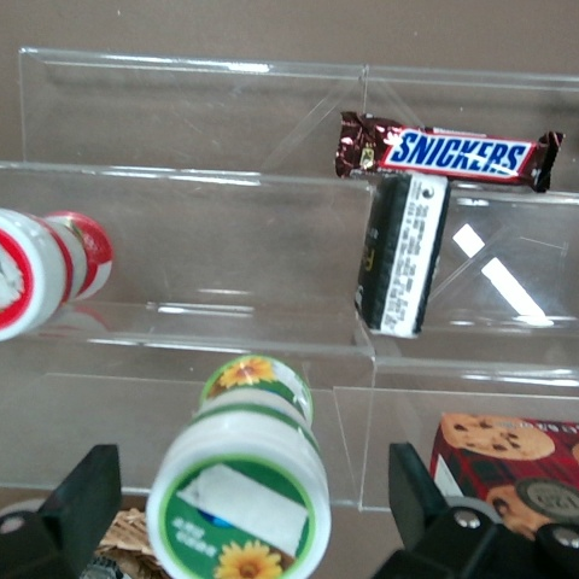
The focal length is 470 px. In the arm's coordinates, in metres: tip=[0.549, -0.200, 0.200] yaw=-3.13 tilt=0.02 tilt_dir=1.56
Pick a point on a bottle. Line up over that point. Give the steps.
Bottle: pixel (245, 495)
Going straight down, the gripper lands at: (256, 449)
Gap right in the image ≈ -0.001 m
Gap up in the image ≈ -0.002 m
Image right, in the arm's axes = (cos(yaw), sin(yaw)) = (cos(-3.13), sin(-3.13)) = (-1.000, -0.012)
Image up, in the arm's axes = (-sin(yaw), cos(yaw)) = (0.012, -1.000)
Move = gap right × image right + gap up × image up = -0.001 × (-1.000, -0.012) + (-0.002) × (0.012, -1.000) = (0.001, 0.002) m
Target = tip + move = (0.549, -0.200) + (0.001, 0.002) = (0.550, -0.198) m
Distance to move = √(0.001² + 0.002²) = 0.002 m
Already lined up (within 0.02 m)? 0.002 < 0.02, so yes
